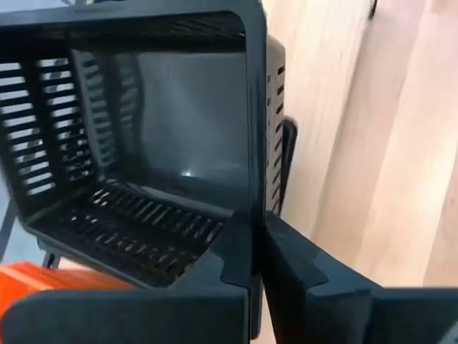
Taken left-right from the claw, the orange basket at x=17, y=280 is located 14.1 centimeters to the left.
To center on the black basket at x=130, y=87, the arm must translate left.
The orange basket at x=17, y=280 lies ahead of the gripper tips, along the gripper axis, by 6.0 centimeters.
